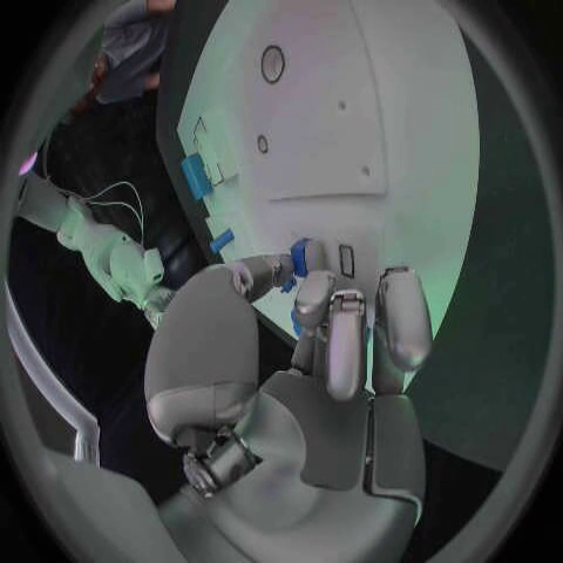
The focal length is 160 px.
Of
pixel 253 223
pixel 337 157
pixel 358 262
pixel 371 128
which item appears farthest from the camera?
pixel 253 223

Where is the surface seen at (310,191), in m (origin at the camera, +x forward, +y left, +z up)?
(0.105, -0.019, 0.051)

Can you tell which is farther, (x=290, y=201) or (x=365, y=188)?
(x=290, y=201)

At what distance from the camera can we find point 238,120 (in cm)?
11.2

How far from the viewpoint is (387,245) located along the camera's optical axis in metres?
0.09

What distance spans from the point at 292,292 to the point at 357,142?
0.17 meters

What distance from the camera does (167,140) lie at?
303 mm

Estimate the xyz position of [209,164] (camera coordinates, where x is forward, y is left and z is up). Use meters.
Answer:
(0.167, 0.094, 0.119)

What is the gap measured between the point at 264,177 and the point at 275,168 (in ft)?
0.06

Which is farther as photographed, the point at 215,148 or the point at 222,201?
the point at 222,201

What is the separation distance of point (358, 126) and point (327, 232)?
63 mm

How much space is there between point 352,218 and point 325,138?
0.149 feet

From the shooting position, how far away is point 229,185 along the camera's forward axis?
0.19 m

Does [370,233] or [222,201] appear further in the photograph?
[222,201]

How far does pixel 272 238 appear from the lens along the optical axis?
177 millimetres

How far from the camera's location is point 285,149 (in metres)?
0.10

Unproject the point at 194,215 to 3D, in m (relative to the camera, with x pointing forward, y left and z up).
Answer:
(0.440, 0.285, 0.170)

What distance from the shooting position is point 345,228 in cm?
10.1

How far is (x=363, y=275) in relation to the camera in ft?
0.36

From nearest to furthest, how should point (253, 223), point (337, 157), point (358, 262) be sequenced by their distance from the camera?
point (337, 157)
point (358, 262)
point (253, 223)

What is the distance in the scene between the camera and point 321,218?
11.6 cm

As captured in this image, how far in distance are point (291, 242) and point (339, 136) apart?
0.09 meters

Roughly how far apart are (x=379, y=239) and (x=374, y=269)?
1.9cm
